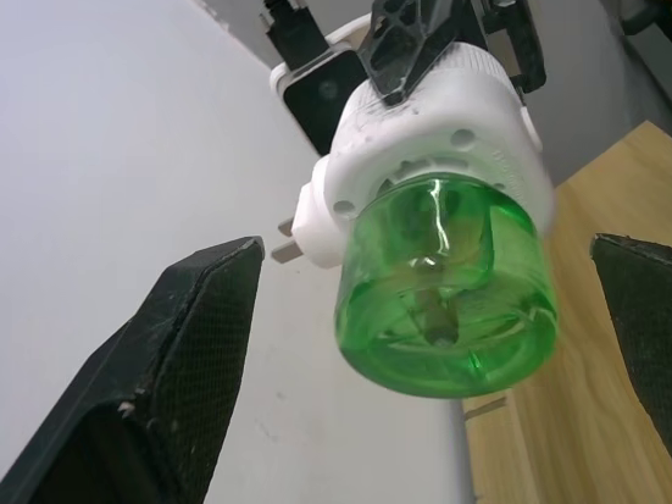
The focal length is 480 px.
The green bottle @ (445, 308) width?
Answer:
4.1 cm
